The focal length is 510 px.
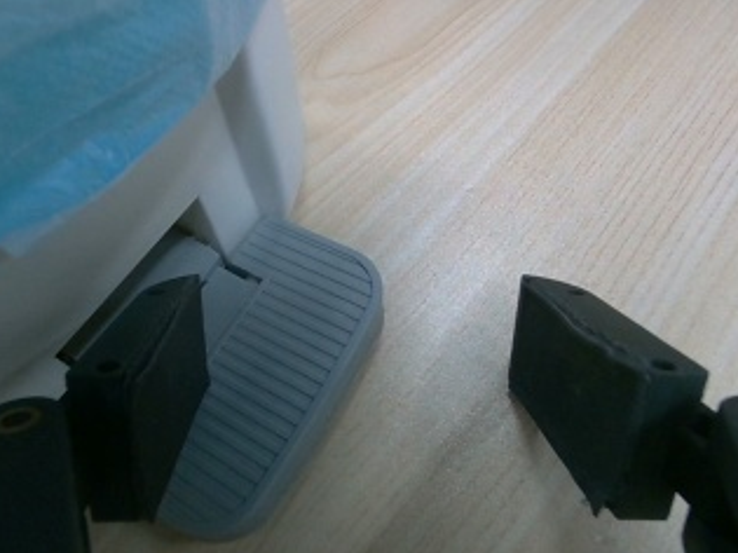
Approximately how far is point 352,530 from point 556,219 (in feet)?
0.292

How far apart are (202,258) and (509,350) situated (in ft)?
0.244

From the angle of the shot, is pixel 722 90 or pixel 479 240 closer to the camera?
pixel 479 240

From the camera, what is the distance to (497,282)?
4.95 inches

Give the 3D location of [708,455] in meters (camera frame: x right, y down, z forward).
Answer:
(0.040, 0.021, 0.065)

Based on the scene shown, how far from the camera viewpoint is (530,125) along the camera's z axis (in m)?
0.152

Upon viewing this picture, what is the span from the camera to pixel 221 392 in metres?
0.108

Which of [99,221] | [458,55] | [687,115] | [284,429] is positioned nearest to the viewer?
[99,221]

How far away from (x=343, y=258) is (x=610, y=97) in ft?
0.316

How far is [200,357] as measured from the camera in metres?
0.090

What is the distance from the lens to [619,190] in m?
0.137

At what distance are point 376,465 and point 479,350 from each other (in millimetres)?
34

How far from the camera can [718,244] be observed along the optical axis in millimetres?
127

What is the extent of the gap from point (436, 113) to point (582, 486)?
0.114 metres

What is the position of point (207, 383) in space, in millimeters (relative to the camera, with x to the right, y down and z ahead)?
(-35, 23, 107)

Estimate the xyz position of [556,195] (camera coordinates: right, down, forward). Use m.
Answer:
(0.049, -0.021, 0.138)

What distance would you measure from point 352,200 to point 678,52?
0.111 m

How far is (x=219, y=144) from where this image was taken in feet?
0.338

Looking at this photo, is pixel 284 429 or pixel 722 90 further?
pixel 722 90

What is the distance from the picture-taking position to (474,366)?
11.5 cm

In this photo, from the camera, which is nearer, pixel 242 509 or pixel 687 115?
pixel 242 509

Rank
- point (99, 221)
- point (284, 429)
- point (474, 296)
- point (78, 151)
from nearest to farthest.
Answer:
point (78, 151) → point (99, 221) → point (284, 429) → point (474, 296)

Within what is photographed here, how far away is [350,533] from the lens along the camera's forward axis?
99 mm
